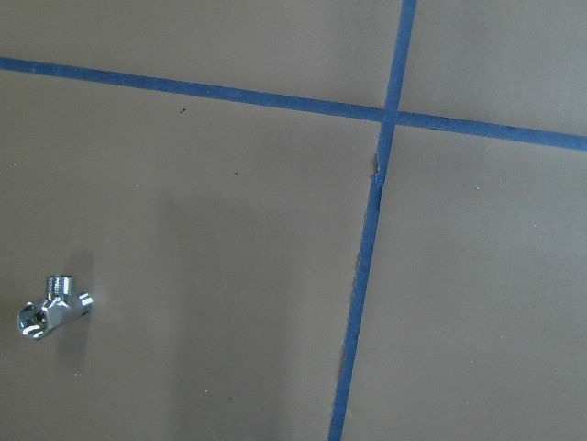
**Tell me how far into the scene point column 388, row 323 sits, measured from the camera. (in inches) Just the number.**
12.9

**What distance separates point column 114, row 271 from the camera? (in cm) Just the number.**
34.5

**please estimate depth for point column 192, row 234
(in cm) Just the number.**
33.8

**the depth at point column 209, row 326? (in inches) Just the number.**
13.4

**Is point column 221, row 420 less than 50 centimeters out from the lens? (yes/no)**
Yes.

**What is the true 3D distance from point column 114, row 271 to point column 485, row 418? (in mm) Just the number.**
314

